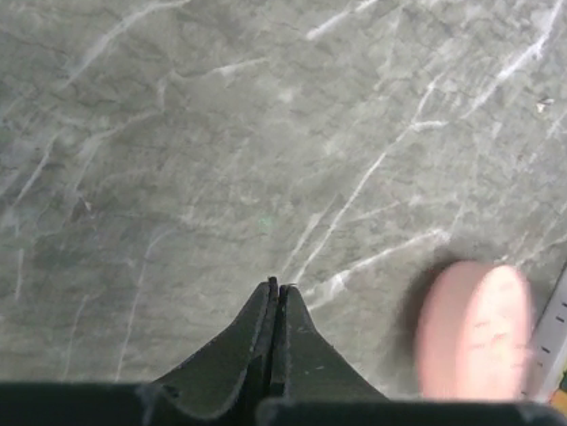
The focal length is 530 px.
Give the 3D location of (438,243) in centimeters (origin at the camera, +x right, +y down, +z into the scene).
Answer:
(9.8, 1.9, 33.2)

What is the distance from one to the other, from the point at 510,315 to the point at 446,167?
0.106 m

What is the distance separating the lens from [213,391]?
7.6 centimetres

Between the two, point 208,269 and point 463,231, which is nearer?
point 208,269

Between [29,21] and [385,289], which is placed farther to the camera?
[385,289]

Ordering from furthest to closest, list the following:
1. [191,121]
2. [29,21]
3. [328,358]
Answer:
[191,121] > [29,21] > [328,358]

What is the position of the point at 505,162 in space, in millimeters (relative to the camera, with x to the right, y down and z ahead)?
(145, -33, 344)

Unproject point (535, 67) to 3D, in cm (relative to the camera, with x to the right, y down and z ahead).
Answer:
(15.8, -9.2, 33.0)

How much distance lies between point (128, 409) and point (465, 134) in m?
0.309

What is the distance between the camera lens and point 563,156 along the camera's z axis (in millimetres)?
384

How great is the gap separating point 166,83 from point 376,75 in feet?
0.352

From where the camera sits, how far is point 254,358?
0.090 m

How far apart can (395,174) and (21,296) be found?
0.190m

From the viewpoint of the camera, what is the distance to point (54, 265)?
7.98 inches

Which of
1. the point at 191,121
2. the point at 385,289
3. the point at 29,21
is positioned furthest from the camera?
the point at 385,289

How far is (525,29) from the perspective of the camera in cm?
31.2

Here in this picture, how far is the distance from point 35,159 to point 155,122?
4.5 centimetres

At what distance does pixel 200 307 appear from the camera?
0.246 meters

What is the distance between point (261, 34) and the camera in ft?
0.720

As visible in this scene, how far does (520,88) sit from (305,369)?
30.0 centimetres

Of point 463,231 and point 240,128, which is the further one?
point 463,231

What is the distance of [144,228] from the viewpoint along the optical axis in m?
0.218

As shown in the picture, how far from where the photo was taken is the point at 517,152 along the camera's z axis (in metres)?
0.348
